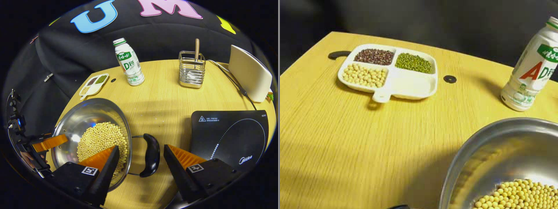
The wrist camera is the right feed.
1. Does the steel pot seen at (535, 156) lie farther from the camera than the white bottle seen at (535, 65)? Answer yes or no.
no
2. How much distance separates the camera from the surface at (490, 36) (inches)?
about 22.4in
3. I'm trying to figure out if the surface at (373, 29) or the wooden table seen at (292, 156) is closer to the camera. Which?
the wooden table seen at (292, 156)
